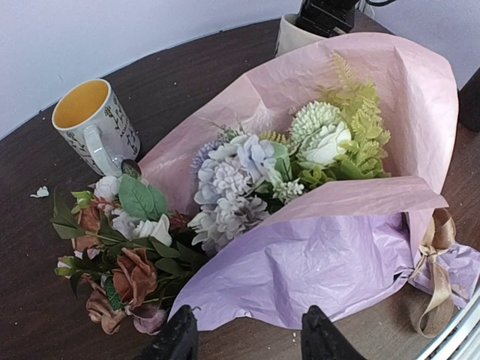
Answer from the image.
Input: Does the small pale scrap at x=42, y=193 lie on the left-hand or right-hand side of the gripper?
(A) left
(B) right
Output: (A)
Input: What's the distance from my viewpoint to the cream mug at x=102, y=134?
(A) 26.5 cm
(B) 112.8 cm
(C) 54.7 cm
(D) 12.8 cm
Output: (A)
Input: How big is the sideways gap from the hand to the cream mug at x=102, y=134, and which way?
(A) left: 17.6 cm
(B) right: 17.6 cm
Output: (A)
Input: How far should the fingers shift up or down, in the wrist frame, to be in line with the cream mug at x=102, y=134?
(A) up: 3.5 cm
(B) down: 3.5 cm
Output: (A)
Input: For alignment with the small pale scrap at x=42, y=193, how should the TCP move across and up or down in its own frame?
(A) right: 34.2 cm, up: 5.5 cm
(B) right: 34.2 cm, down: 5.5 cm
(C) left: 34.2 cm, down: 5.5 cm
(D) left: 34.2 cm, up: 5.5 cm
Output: (C)
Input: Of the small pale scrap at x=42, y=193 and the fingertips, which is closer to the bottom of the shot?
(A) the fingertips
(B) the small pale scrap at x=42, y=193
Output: (A)
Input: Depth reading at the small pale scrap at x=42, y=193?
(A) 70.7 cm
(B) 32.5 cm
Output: (B)
